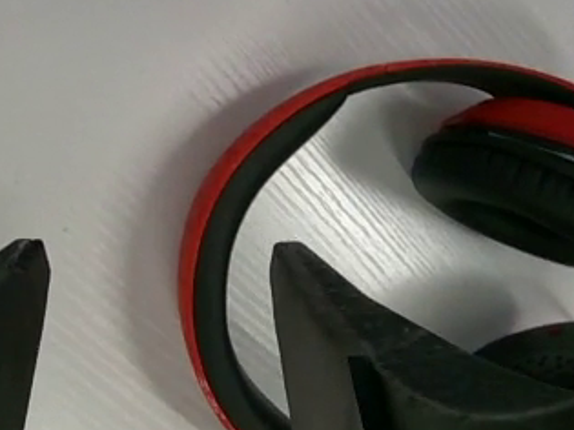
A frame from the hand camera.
From where the picture was taken, the headband near (215, 276) is about 26 centimetres away.
The distance of the spot at (509, 11) from the spot at (19, 372) is about 27 centimetres.
The distance from the camera to the spot at (556, 319) is 35 centimetres.
The photo places the spot at (141, 323) at a depth of 28 centimetres.
Of the spot at (19, 372) and the spot at (461, 356), the camera is farther from the spot at (19, 372).
The spot at (529, 234) appears at a camera distance of 29 centimetres.
The camera's distance to the spot at (553, 378) comes out to 29 centimetres.
The actual distance between the headband near (215, 276) and the spot at (553, 378) is close to 13 centimetres.
